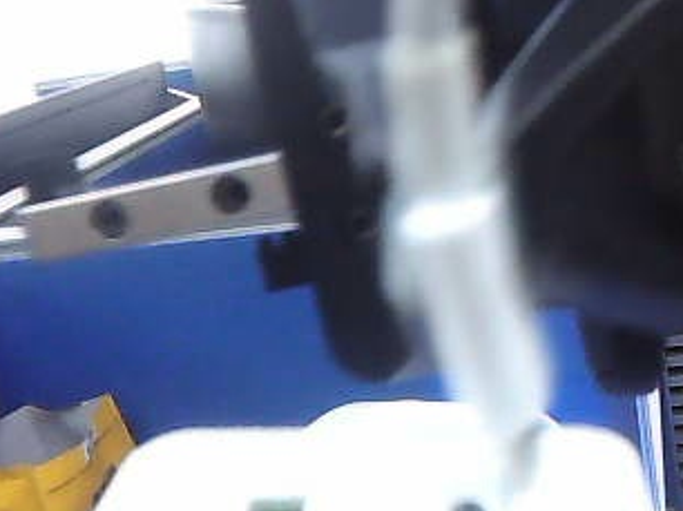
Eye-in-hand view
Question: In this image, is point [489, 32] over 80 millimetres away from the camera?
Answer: yes

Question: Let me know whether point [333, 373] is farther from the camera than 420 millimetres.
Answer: yes

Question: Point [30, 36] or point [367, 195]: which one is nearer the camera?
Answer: point [367, 195]

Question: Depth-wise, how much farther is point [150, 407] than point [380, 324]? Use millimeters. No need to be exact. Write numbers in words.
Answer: seven hundred ninety-four millimetres

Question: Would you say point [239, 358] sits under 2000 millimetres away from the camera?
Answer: yes

